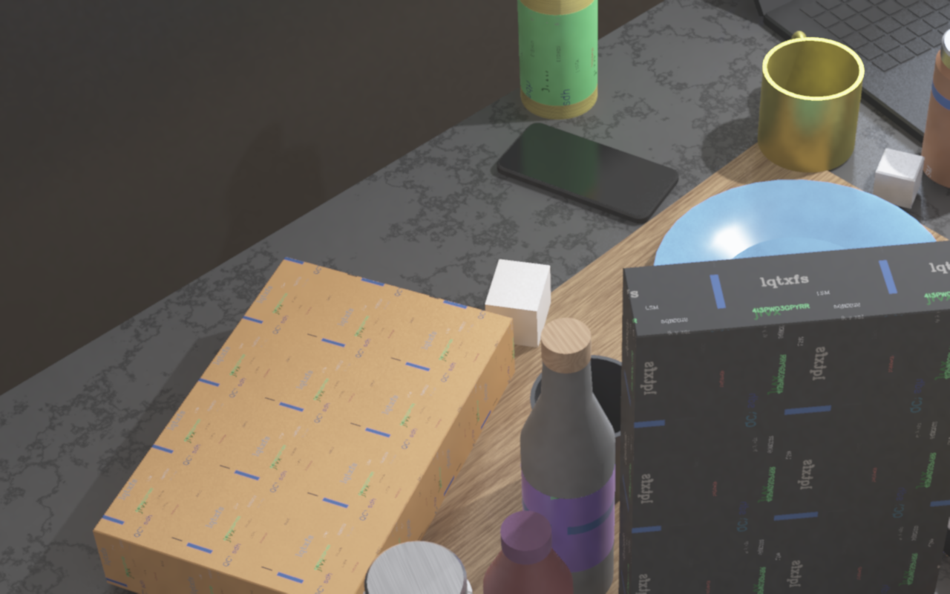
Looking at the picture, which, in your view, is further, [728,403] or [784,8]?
[784,8]

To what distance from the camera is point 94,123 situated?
162.7 cm

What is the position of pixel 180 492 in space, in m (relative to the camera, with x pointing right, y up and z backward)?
(-0.198, -0.132, -1.341)

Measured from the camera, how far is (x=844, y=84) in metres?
1.65

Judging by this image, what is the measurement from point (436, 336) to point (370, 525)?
0.580ft

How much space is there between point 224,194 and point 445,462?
1.604 feet

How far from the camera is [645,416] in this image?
112.4 cm

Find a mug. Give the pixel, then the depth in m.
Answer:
(805, 119), 1.594 m

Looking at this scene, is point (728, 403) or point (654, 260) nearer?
point (728, 403)

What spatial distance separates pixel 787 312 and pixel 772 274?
0.03m

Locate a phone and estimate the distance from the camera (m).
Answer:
(588,172), 1.635 m

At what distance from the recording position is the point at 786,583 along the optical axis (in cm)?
124.3

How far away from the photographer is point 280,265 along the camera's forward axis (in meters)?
1.50

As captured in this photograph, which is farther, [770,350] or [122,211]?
[122,211]

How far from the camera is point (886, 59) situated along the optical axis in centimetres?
171.7

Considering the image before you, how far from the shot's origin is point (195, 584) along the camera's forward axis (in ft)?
4.31

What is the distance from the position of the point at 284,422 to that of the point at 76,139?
0.38 metres

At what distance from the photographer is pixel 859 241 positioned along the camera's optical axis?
5.119ft

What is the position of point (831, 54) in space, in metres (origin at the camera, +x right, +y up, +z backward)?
(0.293, 0.199, -1.636)
